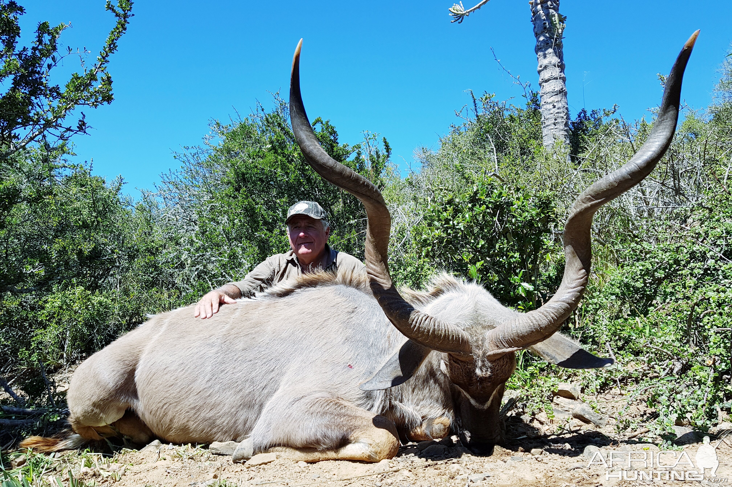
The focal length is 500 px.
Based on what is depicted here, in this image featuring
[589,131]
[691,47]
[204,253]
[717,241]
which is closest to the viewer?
[691,47]

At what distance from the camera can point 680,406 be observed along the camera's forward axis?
11.3 feet

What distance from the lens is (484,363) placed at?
328cm

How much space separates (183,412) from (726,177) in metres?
6.32

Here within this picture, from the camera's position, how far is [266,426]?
12.4 feet

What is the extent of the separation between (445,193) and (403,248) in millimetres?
2427

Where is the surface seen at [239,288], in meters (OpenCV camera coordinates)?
(-1.28, 0.45, 5.05)

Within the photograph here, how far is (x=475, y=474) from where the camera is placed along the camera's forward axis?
2.92 meters

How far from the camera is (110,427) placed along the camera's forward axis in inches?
171

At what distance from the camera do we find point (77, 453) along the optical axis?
13.8 feet

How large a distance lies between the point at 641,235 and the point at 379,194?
14.9ft

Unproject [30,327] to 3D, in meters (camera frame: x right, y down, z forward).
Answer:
(-5.02, 1.26, 7.49)

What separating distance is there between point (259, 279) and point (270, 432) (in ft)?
6.55

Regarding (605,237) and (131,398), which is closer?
(131,398)

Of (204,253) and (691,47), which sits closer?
(691,47)

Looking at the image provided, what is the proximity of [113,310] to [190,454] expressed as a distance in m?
5.11

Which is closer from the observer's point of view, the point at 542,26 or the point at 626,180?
the point at 626,180

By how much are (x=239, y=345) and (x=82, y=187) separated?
9.16m

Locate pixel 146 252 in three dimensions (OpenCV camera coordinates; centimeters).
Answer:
(-467, 19, 1069)

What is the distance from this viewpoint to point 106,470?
369 centimetres

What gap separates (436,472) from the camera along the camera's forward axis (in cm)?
304

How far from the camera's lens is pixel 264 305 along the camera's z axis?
4535 mm

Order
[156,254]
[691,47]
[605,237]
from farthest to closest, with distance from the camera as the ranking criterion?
[156,254] → [605,237] → [691,47]
